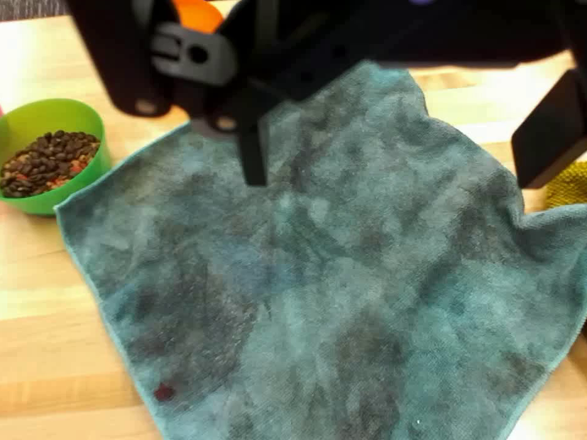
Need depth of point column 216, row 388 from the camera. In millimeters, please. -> about 286 millimetres
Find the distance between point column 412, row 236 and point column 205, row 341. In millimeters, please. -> about 165 millimetres
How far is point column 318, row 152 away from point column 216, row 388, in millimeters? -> about 194 millimetres
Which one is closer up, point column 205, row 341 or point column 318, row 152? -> point column 205, row 341
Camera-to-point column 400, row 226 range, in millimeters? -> about 335 millimetres
